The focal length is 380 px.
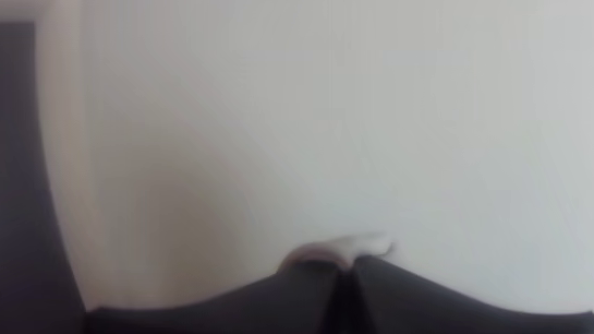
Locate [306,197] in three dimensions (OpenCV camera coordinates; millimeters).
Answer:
(17, 52, 652)

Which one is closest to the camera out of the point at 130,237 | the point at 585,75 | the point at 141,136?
the point at 585,75

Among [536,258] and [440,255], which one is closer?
[536,258]

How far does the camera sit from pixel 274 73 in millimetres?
646

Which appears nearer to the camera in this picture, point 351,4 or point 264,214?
point 351,4

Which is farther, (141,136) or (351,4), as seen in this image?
(141,136)

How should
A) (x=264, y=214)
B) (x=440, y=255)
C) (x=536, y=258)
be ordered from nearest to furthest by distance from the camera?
(x=536, y=258) < (x=440, y=255) < (x=264, y=214)

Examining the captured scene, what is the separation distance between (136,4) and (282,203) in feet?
2.132

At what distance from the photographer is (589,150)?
0.388 meters

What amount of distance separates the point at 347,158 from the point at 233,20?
347 mm

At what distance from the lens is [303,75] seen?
612 mm

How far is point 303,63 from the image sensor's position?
609 millimetres

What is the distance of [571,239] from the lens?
0.417 m

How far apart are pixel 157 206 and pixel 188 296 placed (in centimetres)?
24.5

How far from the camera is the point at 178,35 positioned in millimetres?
772

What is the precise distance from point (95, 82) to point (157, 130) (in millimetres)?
376

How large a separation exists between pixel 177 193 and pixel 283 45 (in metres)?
0.446

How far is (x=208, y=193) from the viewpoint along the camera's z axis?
796 mm

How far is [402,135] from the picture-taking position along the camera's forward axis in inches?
21.10

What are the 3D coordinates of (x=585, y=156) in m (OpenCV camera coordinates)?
(0.382, -0.013, 0.392)

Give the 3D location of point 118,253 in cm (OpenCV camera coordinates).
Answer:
(-60.2, 28.5, 112.7)

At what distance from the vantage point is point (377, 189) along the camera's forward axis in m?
0.573

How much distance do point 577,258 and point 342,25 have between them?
505 mm
